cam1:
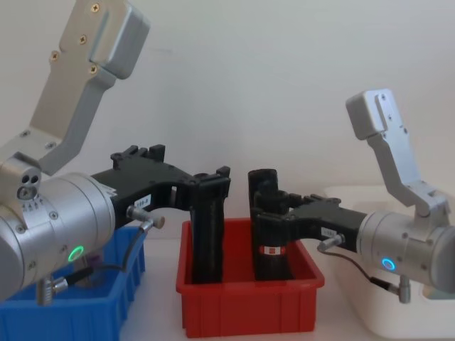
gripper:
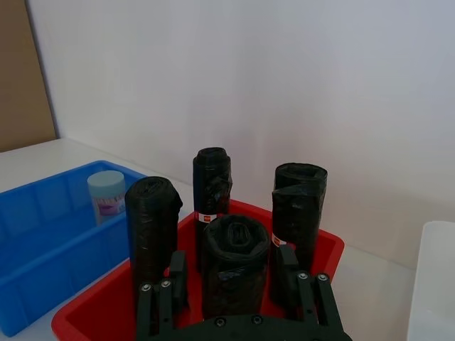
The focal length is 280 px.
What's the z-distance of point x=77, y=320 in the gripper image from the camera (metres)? 0.223 m
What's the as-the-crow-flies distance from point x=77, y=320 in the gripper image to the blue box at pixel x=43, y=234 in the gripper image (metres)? 0.232 m
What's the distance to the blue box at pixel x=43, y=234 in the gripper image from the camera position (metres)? 0.402 m
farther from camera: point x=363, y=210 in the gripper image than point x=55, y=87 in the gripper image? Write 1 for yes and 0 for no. 0
